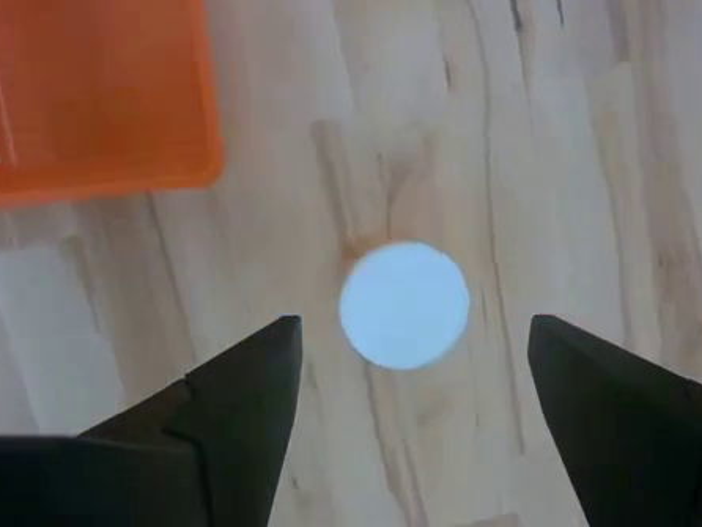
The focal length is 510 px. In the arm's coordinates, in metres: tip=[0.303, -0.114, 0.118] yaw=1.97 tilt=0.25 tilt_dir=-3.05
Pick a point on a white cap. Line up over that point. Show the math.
White cap: pixel (403, 305)
Where the gripper would land: (385, 278)
Error right in the picture: about 0.007 m
Error up in the picture: about -0.009 m
Picture right, in the arm's axes = (cos(yaw), sin(yaw)) = (cos(1.97), sin(1.97)) = (-0.389, 0.921)
Picture up, in the arm's axes = (-sin(yaw), cos(yaw)) = (-0.921, -0.389)
Move = error right * picture right + error up * picture up = 0.007 * (-0.389, 0.921) + (-0.009) * (-0.921, -0.389) = (0.006, 0.010) m
New position = tip + move = (0.303, -0.114) + (0.006, 0.010) = (0.309, -0.104) m
Distance to move = sqrt(0.006^2 + 0.010^2) = 0.012 m
Lined up already (within 0.02 m)? 0.012 < 0.02, so yes
